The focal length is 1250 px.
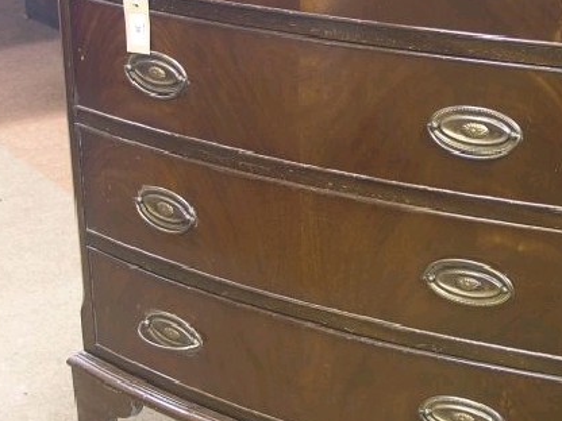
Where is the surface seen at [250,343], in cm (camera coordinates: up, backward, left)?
(-17, -163, 4)

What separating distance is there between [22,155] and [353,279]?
5.96 feet

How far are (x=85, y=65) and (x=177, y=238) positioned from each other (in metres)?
0.26

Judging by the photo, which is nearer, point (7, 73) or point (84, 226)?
point (84, 226)

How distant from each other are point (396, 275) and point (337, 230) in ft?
0.30

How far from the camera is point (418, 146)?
138 centimetres

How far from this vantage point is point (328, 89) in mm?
1423

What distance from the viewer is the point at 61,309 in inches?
93.3

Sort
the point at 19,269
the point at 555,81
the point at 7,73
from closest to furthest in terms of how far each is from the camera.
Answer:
the point at 555,81
the point at 19,269
the point at 7,73

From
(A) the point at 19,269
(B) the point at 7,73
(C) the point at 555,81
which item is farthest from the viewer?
(B) the point at 7,73

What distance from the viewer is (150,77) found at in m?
1.60

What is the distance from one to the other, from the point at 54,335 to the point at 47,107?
134cm

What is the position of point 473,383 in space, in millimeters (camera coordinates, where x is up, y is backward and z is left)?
(-204, -1457, -225)

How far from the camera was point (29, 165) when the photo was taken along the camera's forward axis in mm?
3086

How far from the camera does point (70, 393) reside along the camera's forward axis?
2.08 m

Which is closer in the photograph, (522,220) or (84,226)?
(522,220)

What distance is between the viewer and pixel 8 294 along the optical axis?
2.43 m

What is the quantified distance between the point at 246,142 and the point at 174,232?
0.20 metres

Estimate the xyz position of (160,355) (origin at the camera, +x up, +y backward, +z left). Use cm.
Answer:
(-20, -176, 17)

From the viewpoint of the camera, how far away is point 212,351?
1.68 metres

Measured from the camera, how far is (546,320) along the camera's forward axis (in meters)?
1.38

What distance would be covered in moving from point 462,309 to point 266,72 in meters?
0.36

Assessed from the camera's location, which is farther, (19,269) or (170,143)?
(19,269)
